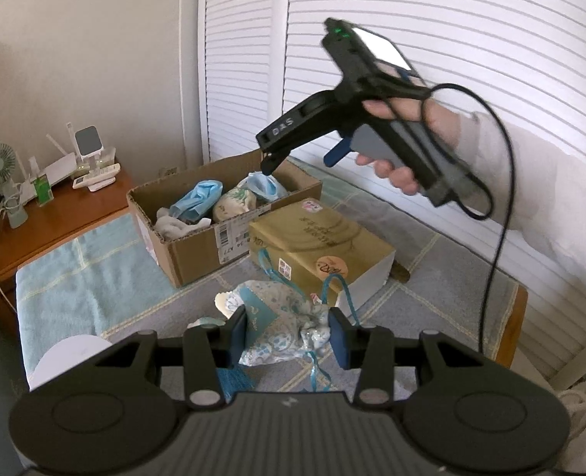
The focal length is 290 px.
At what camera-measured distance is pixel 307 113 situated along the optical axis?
9.28 inches

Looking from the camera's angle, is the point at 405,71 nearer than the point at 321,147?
Yes

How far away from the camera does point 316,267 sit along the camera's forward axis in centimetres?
26.0

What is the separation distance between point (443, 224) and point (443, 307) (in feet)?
0.591

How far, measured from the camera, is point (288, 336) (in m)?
0.131

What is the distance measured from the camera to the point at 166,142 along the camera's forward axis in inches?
36.88

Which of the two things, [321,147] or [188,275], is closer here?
[188,275]

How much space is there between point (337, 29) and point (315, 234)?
19.8cm

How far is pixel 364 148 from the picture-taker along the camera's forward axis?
0.252m

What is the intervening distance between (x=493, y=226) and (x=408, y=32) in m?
0.320

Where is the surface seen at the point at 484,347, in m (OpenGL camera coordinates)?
(0.214, -0.120, -0.251)

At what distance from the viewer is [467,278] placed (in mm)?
336

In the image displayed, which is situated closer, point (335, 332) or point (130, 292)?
point (335, 332)

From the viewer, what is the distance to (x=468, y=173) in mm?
174

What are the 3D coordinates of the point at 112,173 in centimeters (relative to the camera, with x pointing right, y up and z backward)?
(-45.0, 16.4, -60.4)

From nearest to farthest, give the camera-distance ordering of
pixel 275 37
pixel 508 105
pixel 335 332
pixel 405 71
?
pixel 335 332 → pixel 405 71 → pixel 508 105 → pixel 275 37

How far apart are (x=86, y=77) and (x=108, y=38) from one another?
0.454 ft

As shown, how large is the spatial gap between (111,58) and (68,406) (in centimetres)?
98.0

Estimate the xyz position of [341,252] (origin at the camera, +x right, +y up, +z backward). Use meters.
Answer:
(0.047, -0.014, -0.277)

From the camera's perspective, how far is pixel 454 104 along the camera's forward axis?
1.091ft

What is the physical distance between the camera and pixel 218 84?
79.5 cm

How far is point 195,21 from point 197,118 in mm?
371

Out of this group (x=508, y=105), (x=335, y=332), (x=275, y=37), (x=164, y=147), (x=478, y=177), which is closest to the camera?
(x=335, y=332)
